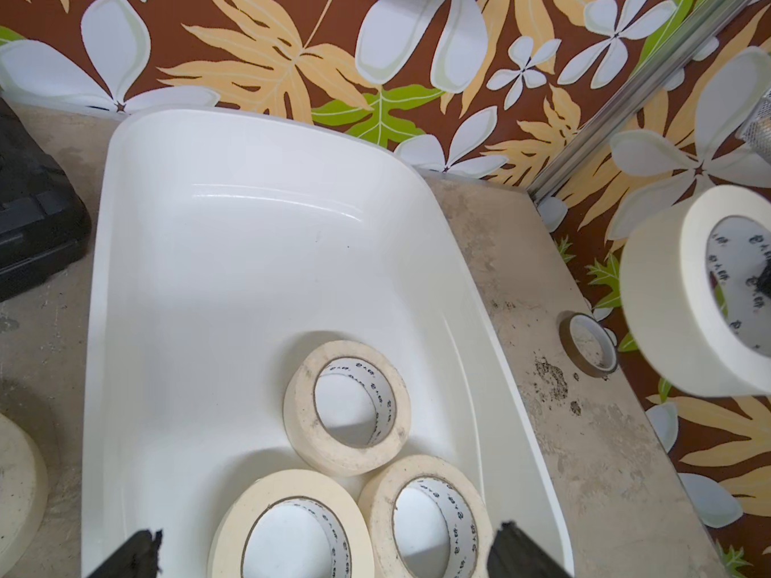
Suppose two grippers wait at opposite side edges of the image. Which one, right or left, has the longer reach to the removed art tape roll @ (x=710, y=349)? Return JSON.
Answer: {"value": "left"}
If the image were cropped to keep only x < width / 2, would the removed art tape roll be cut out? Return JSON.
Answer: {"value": "yes"}
